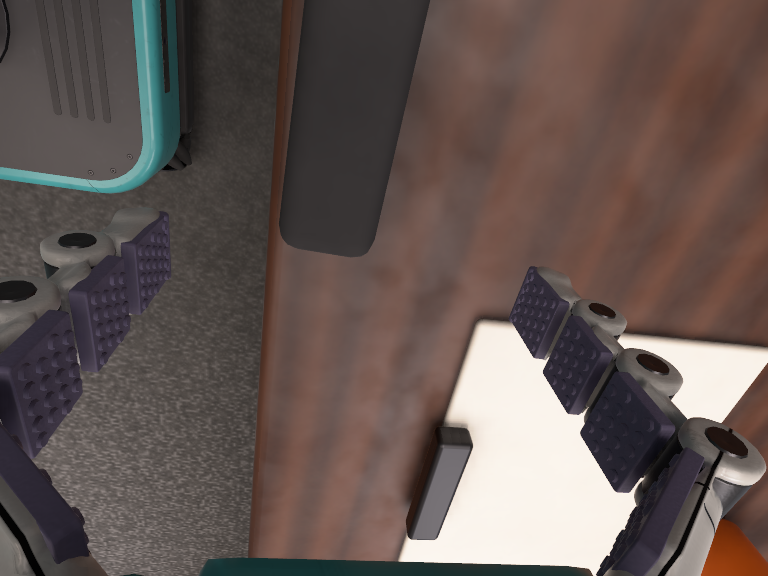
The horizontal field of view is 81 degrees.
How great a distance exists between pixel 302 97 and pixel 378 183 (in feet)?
0.15

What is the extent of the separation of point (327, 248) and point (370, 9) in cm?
9.5

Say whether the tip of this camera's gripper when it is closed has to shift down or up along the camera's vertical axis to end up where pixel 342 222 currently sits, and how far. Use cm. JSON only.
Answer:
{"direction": "up", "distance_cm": 2.3}

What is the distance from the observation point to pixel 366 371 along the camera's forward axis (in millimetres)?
287

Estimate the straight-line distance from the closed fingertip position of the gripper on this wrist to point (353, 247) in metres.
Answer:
0.06

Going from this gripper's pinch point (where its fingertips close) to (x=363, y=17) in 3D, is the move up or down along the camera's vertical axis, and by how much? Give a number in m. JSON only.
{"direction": "up", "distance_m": 0.090}

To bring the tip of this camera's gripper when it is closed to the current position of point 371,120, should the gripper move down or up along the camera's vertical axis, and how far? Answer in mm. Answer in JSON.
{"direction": "up", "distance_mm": 60}

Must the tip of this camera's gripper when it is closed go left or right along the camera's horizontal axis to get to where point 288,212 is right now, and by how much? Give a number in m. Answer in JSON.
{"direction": "left", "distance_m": 0.032}

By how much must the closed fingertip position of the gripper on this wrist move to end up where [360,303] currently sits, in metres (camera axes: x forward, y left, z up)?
(0.111, 0.004, -0.015)

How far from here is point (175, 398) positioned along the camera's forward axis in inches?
49.16

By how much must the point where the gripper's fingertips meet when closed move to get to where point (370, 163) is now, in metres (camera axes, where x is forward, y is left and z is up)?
(0.035, -0.004, 0.045)

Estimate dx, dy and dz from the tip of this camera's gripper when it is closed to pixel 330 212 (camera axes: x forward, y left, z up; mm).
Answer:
(45, 14, 27)

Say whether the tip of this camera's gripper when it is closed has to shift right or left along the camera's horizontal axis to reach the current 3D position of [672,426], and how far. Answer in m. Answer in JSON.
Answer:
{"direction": "right", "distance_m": 0.070}

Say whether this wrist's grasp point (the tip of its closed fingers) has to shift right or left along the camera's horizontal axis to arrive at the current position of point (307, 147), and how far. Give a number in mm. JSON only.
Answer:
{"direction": "left", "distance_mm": 21}

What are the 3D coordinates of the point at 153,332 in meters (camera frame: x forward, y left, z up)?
(1.132, 0.583, -0.113)

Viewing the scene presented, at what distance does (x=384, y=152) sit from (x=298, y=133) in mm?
35

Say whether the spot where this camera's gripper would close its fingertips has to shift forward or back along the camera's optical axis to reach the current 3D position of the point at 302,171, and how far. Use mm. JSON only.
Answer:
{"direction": "forward", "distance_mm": 35}

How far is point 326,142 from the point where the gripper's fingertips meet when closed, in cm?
6.2

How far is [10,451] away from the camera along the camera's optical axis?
0.198 feet

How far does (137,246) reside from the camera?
0.12 m
